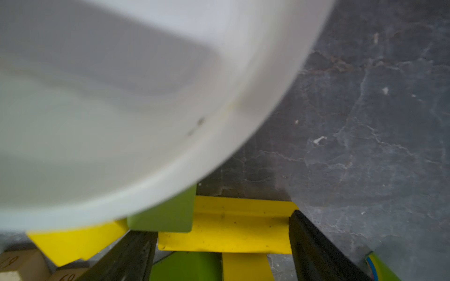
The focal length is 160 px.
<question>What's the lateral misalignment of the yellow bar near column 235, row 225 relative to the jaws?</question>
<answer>Right by 0.8 cm</answer>
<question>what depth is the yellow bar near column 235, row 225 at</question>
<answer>Approx. 9.6 cm</answer>
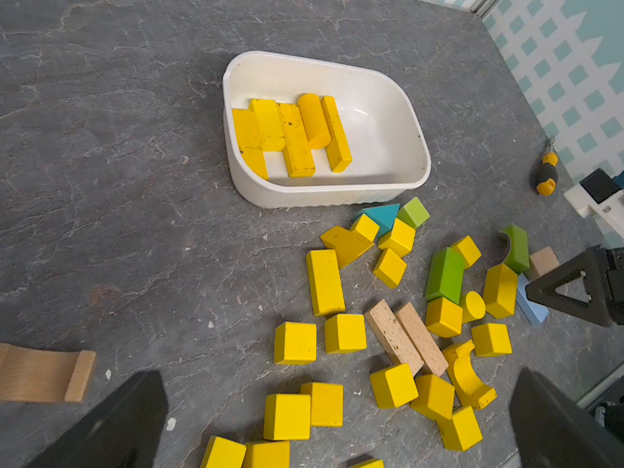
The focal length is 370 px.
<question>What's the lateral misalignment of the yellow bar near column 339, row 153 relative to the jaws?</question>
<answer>Right by 0.7 cm</answer>
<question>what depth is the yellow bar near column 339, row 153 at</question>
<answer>Approx. 44.3 cm</answer>
